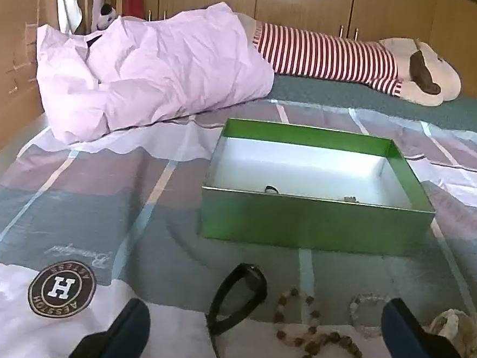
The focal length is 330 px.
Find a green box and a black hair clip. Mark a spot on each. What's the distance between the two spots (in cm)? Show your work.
Green box: pixel (316, 166), depth ≈ 54.9 cm
Black hair clip: pixel (256, 282), depth ≈ 33.6 cm
Gap across the image ≈ 17.5 cm
Depth gap = 54.9 - 33.6 = 21.3 cm
Distance = √(gap across the image² + depth gap²) = √(17.5² + 21.3²) = 27.6 cm
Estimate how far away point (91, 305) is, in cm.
29.5
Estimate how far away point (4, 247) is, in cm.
32.9
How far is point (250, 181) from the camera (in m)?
0.500
